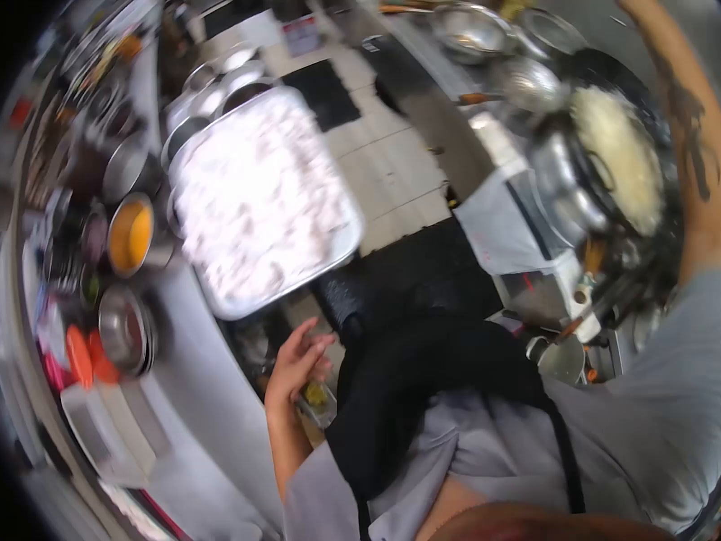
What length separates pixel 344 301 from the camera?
4.767 feet

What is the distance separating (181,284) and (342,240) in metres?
0.416

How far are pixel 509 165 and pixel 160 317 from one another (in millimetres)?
1000

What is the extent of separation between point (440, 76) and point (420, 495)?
916 mm

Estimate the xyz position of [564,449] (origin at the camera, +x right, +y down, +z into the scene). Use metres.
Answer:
(0.150, 0.138, 0.133)

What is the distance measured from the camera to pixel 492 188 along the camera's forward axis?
2.368 ft

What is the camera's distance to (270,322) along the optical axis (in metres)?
1.033

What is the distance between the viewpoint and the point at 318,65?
1.467 meters

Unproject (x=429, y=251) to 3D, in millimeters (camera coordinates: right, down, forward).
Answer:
(350, -98, 1387)

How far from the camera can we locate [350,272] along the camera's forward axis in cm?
144.4

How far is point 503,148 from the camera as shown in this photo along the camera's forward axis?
0.639 meters

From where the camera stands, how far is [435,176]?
4.290ft

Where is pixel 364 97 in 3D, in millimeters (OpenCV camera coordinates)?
(-3, -974, 1348)

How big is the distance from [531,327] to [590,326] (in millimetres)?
608

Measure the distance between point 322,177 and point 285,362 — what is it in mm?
349

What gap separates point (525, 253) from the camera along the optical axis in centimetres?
72.8

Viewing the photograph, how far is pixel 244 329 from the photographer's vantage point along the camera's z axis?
0.930 meters

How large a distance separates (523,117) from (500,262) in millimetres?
520
